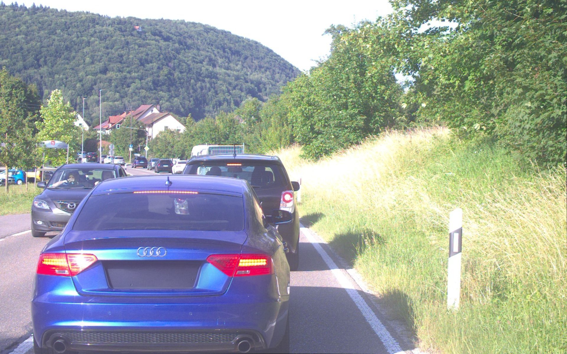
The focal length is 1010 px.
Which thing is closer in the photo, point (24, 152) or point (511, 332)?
point (511, 332)

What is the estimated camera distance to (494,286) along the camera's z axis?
1028 centimetres

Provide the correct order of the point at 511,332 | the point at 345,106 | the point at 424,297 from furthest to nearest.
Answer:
1. the point at 345,106
2. the point at 424,297
3. the point at 511,332

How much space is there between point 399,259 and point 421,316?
14.8 ft

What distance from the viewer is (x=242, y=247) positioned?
21.7 feet

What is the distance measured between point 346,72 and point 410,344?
49547mm

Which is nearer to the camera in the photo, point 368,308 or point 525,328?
point 525,328

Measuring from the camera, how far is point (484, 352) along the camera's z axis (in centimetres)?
771

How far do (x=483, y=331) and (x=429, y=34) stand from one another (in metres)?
19.8

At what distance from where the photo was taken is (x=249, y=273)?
6.56m

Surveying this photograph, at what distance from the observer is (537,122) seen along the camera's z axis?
65.2 ft

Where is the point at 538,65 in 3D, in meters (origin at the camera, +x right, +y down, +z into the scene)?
(5.24, -2.18, 20.65)

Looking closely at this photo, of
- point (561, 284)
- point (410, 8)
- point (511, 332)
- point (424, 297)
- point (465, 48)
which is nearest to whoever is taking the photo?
point (511, 332)

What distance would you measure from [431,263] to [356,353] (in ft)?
17.4

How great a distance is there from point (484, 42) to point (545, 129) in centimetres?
501

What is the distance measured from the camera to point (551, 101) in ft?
60.9

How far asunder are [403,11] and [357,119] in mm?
28870

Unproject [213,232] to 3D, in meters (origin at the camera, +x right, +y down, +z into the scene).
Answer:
(-0.44, 0.38, 6.57)

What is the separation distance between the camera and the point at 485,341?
314 inches

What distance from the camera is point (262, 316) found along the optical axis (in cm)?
650

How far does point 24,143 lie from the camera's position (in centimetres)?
6840

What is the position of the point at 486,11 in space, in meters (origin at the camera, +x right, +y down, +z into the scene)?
(4.62, -3.64, 22.85)

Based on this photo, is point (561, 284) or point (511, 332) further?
point (561, 284)
